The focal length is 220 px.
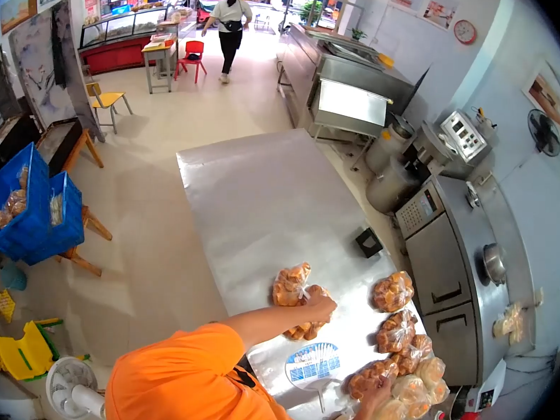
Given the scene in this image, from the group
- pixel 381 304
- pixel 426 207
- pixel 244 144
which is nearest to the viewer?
pixel 381 304

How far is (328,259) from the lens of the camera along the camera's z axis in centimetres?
94.4

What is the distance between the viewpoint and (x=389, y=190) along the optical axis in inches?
75.39

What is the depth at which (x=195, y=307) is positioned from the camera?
4.900 feet

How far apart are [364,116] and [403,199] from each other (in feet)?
2.874

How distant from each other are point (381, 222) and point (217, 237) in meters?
1.801

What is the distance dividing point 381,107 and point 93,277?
8.848 ft

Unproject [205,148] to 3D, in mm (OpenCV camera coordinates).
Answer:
(-399, -333, 1111)

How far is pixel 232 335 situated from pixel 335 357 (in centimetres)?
62.1

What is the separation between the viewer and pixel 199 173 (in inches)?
39.15

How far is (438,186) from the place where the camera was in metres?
1.493

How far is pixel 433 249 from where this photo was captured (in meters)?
1.454

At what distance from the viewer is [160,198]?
171.3 centimetres

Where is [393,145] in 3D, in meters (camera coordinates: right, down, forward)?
(1.197, -0.655, 1.997)

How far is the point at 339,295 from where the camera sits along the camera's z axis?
866mm

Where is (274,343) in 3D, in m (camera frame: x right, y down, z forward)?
(-0.011, 0.492, 0.700)

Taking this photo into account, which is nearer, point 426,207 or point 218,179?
point 218,179

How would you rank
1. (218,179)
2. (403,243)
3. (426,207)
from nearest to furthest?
(218,179) < (426,207) < (403,243)

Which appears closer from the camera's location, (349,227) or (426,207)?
(349,227)

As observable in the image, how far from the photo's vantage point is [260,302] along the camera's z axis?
799 millimetres

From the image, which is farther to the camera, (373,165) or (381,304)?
(373,165)

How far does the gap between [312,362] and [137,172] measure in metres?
1.961

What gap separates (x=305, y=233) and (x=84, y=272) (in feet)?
4.566
